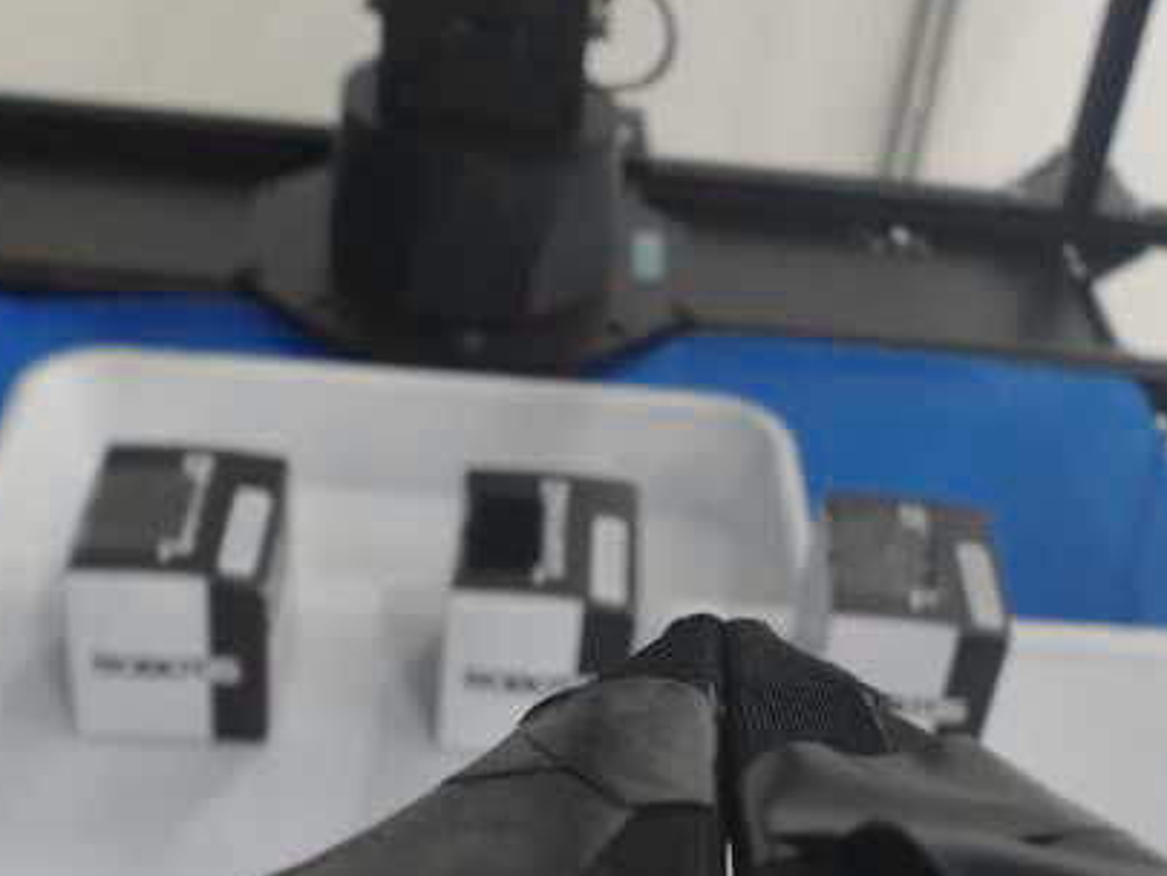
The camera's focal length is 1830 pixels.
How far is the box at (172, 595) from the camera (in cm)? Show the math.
Real size ≈ 7.5 cm
Opposite edges: (164, 737), (182, 450)
Size in the image = √((182 − 164)² + (737 − 450)²) = 288 px
Distance from the camera = focal length × real size / size in the image = 1830 × 7.5 / 288 = 47.7 cm
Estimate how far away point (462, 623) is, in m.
0.452
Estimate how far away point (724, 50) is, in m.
1.698
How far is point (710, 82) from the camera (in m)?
1.715
